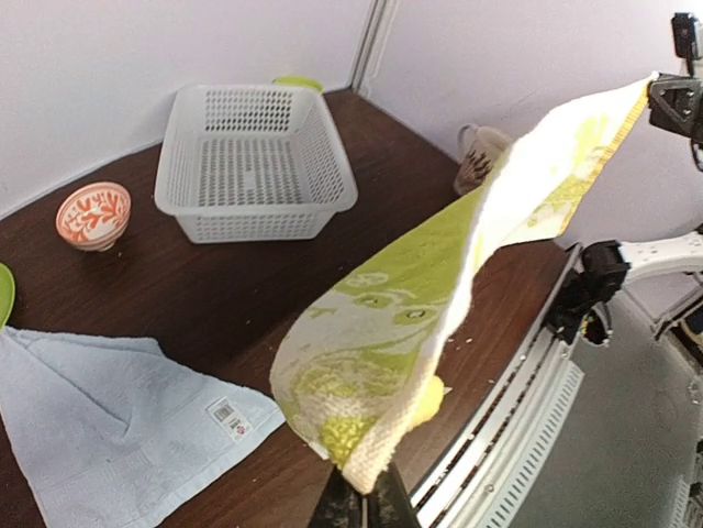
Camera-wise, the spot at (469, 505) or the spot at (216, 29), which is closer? the spot at (469, 505)
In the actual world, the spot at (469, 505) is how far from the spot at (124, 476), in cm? 38.6 centimetres
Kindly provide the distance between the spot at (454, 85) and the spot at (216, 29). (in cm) 54.5 centimetres
